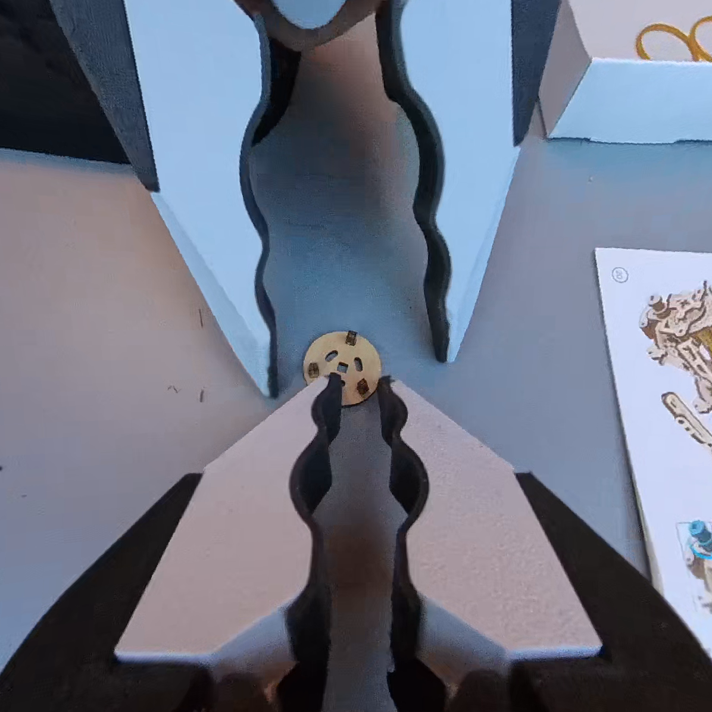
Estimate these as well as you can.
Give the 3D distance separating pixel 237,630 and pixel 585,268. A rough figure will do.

18 cm

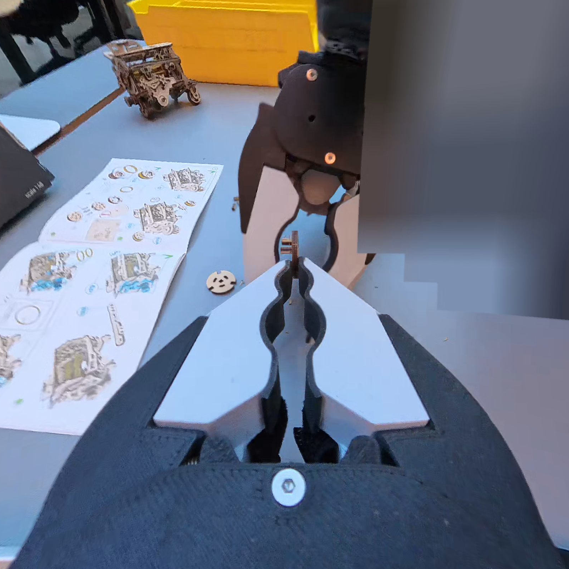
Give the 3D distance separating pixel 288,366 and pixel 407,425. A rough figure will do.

14 cm

